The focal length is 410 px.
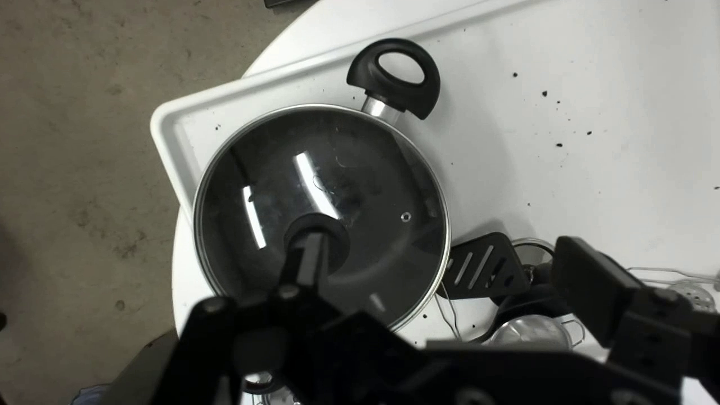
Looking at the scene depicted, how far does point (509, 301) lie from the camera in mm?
477

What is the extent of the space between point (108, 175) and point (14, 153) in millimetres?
282

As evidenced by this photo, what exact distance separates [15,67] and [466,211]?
4.491ft

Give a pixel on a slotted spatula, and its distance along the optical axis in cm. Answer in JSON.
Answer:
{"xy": [477, 267], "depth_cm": 47.4}

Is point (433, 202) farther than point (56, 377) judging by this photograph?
No

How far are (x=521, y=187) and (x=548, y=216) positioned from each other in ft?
0.157

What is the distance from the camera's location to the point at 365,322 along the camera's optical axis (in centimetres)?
9.6

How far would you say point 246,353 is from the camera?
10.9 cm

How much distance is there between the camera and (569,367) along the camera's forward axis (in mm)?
91

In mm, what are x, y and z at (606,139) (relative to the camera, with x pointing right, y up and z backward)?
(274, 72, -462)

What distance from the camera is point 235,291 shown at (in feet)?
1.368

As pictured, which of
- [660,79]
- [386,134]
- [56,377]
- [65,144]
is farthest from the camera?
[56,377]

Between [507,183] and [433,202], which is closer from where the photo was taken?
[433,202]

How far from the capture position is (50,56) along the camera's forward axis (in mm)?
1171

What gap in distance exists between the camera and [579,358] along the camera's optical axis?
0.311 ft

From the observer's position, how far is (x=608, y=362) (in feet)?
0.277

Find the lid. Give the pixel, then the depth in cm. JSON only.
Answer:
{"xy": [360, 185], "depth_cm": 38.5}

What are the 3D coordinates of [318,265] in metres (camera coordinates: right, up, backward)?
(-0.014, -0.020, -0.131)

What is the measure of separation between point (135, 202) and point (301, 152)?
1.080 m
